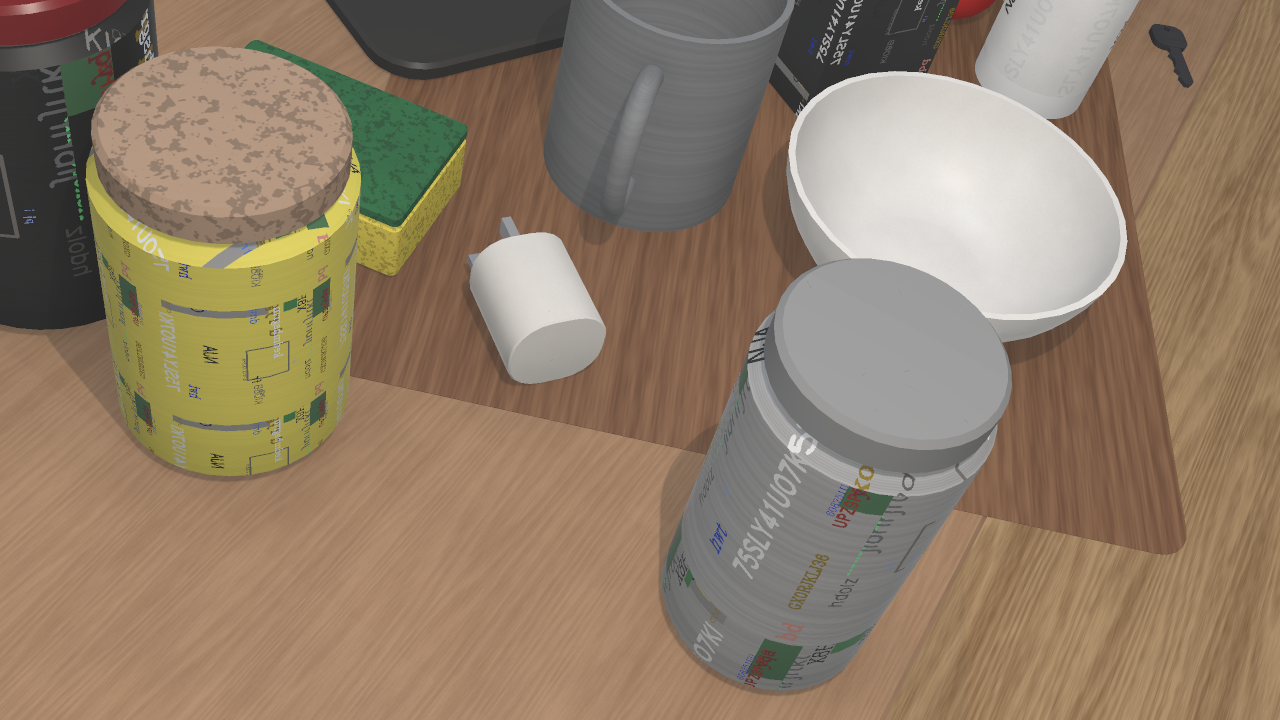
* **the key near (1175,49) camera range (cm):** 78.9
* **camera-to-jar near (832,469) distance (cm):** 38.3
* **further back: the mug near (681,97) or the spot at pixel (958,181):** spot at pixel (958,181)
* **estimated depth of the spot at pixel (1241,167) (cm):** 213.0
* **dist the bowl near (956,195) to the key near (1175,49) (cm):** 22.8
